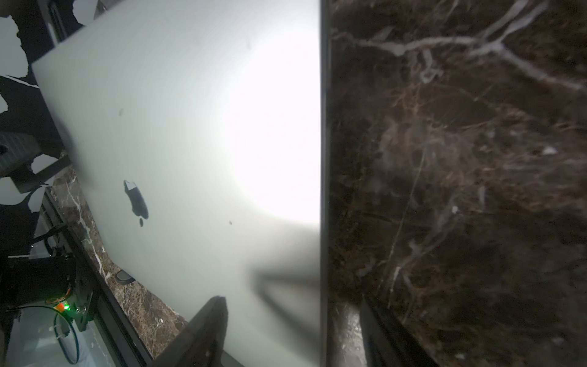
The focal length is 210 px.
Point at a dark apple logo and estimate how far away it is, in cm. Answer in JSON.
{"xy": [136, 200], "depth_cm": 16.0}
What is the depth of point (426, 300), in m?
0.111
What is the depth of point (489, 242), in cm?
10.1
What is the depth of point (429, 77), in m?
0.122
